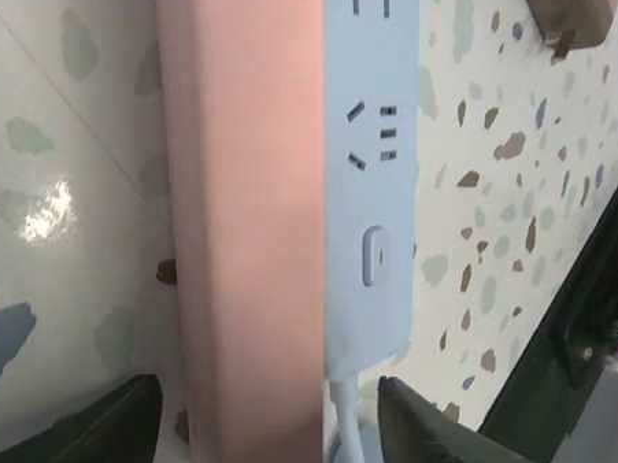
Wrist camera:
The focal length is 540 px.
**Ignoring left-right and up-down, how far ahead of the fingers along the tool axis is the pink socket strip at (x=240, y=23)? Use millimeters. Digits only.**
32

